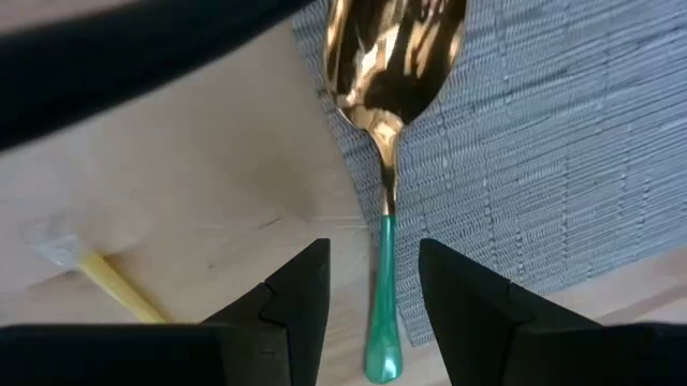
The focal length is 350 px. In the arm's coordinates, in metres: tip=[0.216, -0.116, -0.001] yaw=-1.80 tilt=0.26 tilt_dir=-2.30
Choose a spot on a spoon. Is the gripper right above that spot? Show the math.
Spoon: pixel (386, 161)
Going straight down, the gripper lands at: (361, 224)
Offset right in the image ≈ 0.007 m
Offset up in the image ≈ 0.025 m
Image right, in the arm's axes = (cos(yaw), sin(yaw)) = (cos(-1.80), sin(-1.80)) = (-0.227, -0.974)
Image up, in the arm's axes = (-sin(yaw), cos(yaw)) = (0.974, -0.227)
Move = offset right × image right + offset up × image up = 0.007 × (-0.227, -0.974) + 0.025 × (0.974, -0.227) = (0.023, -0.012) m
Target = tip + move = (0.216, -0.116) + (0.023, -0.012) = (0.239, -0.128) m
Length of the move = √(0.023² + (-0.012)²) = 0.026 m
Lined up (within 0.02 m)? 0.026 ≥ 0.02, so no
